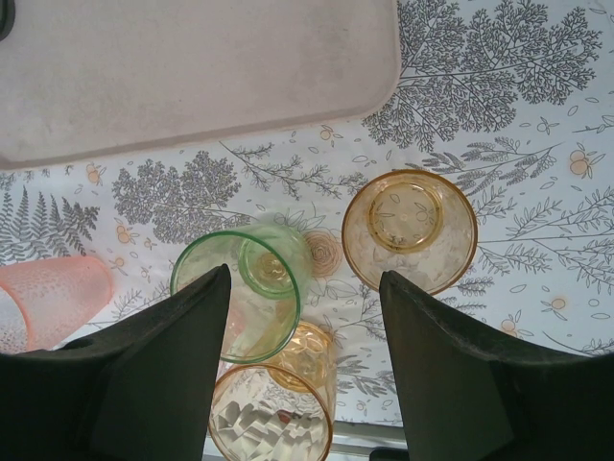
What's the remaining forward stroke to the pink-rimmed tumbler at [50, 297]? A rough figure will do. around 2 inches
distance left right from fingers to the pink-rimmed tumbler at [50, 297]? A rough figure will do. 7 inches to the left
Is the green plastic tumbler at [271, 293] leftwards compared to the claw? yes
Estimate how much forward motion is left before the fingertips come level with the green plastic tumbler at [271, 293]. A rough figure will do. around 3 inches
